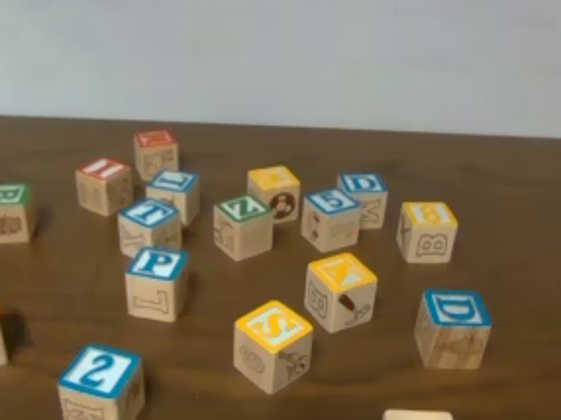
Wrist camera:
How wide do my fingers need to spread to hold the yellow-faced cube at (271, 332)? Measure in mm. 41mm.
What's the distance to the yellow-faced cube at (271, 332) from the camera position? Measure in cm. 31.2cm.
